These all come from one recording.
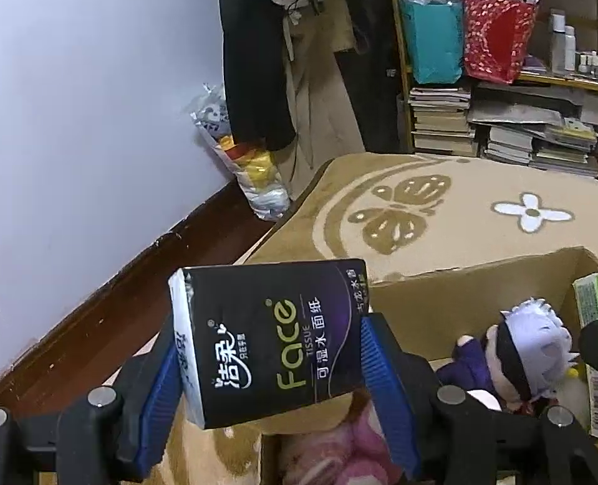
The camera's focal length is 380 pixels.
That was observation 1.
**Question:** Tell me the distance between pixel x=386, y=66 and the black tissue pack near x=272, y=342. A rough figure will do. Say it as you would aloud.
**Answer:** One thousand two hundred fourteen millimetres.

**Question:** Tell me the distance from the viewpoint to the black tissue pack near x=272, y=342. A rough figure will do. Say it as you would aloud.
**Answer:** One hundred five millimetres.

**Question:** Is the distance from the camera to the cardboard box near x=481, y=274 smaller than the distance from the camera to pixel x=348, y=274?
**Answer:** No.

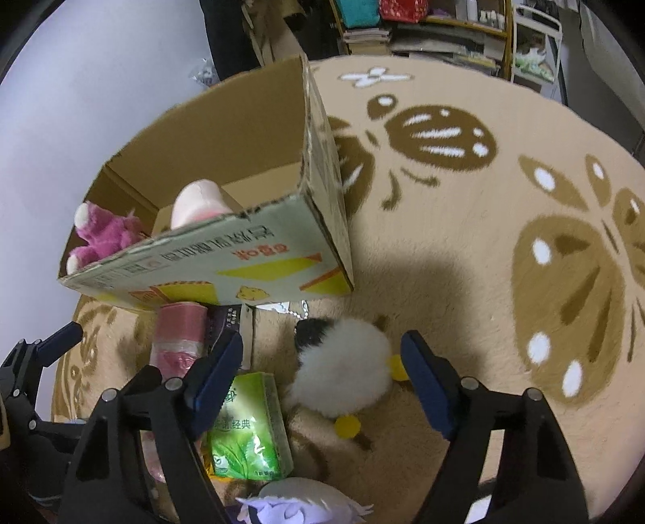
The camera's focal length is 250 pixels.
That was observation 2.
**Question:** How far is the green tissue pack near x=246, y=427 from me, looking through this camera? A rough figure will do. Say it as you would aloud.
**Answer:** One hundred twenty-one millimetres.

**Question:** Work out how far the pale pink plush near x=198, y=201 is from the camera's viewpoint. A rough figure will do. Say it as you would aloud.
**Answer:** One hundred twenty-two millimetres.

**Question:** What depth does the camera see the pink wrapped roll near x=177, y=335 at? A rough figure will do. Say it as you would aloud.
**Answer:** One hundred forty-five millimetres.

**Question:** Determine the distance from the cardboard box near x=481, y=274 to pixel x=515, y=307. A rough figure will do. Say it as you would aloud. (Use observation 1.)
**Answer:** Fifty-seven millimetres.

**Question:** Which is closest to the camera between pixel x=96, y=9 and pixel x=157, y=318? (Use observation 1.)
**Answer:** Pixel x=96, y=9.

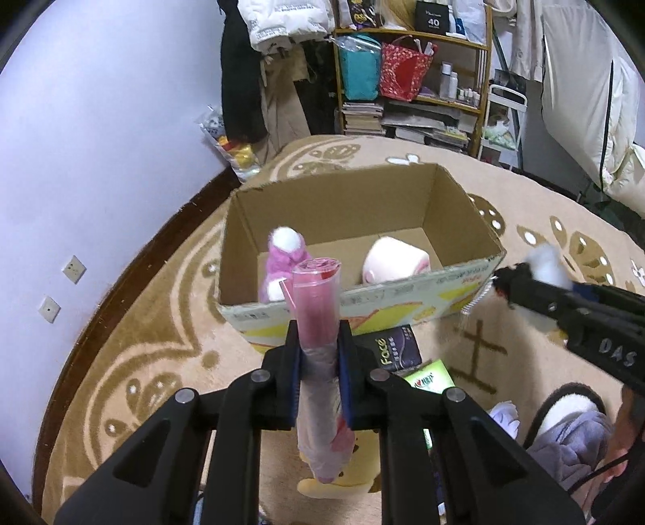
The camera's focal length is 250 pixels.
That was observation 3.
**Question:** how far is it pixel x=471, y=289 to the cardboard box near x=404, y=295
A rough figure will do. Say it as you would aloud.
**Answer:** Eighty-six millimetres.

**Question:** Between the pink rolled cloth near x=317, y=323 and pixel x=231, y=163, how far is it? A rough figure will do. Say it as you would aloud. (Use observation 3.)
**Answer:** One thousand two hundred forty-four millimetres.

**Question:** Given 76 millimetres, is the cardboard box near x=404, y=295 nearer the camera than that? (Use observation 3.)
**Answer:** No.

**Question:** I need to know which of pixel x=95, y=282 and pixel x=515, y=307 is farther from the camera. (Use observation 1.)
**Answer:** Pixel x=95, y=282.

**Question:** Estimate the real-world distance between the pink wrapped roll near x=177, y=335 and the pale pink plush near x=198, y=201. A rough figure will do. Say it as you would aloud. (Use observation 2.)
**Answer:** Ninety-one millimetres.

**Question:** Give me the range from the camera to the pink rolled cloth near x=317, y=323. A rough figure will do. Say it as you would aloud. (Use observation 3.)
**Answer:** One hundred millimetres.

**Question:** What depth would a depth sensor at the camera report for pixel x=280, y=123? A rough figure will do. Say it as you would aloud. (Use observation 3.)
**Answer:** One thousand thirty-six millimetres.

